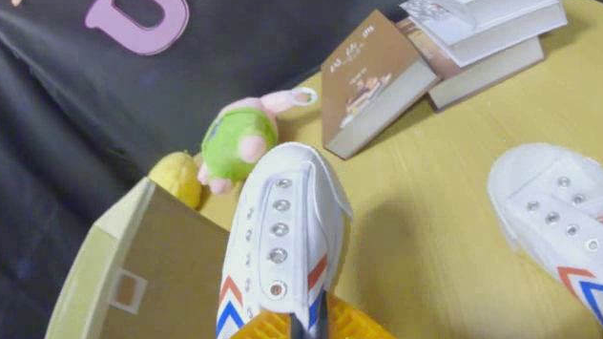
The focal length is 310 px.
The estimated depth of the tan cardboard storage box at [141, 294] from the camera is 23 centimeters.
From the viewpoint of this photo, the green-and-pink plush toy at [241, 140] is 45 centimeters away.
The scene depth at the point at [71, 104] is 86 centimeters.
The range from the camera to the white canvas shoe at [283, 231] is 15 centimeters.
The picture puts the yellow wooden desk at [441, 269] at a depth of 23 centimeters.
